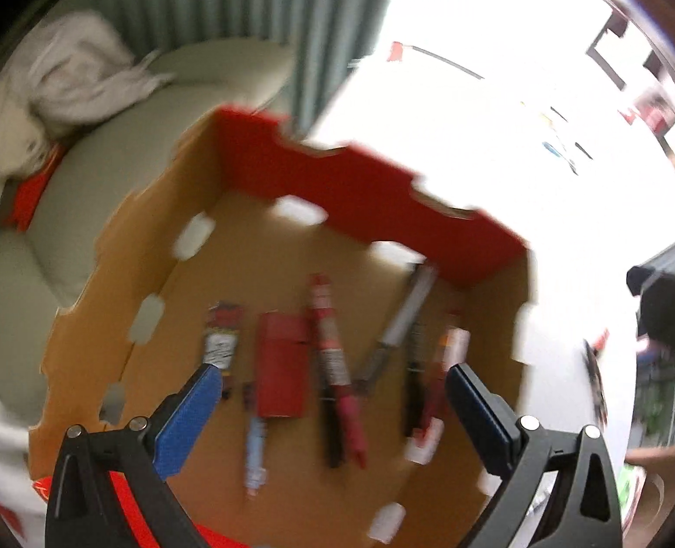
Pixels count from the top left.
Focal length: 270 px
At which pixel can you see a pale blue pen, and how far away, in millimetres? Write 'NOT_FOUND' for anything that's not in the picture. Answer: (255,454), 135 mm
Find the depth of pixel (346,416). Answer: 153 mm
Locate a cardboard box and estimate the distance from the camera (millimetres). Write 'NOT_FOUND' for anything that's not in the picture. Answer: (122,297), 125 mm
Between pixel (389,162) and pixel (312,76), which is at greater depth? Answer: Pixel (312,76)
